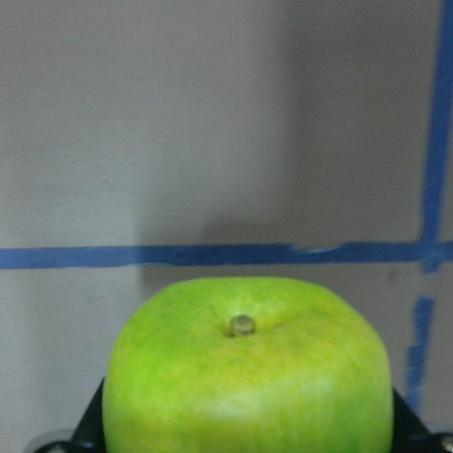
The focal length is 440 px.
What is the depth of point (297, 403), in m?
0.109
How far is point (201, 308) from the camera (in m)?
0.134
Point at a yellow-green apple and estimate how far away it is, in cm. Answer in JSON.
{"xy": [228, 366], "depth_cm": 11.4}
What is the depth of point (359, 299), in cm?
20.2
